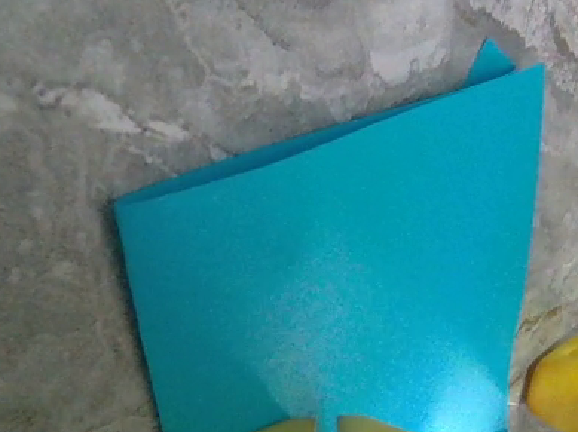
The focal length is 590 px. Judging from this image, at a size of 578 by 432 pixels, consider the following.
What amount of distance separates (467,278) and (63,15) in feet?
0.30

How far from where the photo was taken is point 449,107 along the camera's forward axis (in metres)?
0.10

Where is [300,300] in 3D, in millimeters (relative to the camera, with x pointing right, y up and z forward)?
(2, -12, 85)

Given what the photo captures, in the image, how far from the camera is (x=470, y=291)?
0.12m

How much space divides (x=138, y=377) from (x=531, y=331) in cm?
12.3

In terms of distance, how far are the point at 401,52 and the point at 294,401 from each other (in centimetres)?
5.8

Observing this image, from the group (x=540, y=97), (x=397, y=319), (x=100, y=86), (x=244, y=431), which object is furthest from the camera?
(x=540, y=97)

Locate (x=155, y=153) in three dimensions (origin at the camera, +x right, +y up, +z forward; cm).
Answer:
(-1.5, 0.7, 6.7)

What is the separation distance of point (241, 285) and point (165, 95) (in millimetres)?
26

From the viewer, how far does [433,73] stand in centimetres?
10.3

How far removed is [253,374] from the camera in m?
0.08

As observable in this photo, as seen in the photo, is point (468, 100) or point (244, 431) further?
point (468, 100)

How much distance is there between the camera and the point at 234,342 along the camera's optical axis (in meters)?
0.08

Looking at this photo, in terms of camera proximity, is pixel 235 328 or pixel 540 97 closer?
pixel 235 328

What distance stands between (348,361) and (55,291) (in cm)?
5.2

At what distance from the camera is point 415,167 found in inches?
3.89

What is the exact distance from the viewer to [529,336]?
158 mm

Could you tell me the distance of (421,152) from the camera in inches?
3.90

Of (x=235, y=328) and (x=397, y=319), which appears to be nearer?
(x=235, y=328)

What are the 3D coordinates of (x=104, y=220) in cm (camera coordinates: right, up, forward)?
(-2.0, -0.1, 6.5)

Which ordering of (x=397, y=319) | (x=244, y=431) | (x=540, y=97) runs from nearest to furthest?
(x=244, y=431)
(x=397, y=319)
(x=540, y=97)

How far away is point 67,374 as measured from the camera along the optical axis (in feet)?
0.21

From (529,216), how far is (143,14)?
104 millimetres
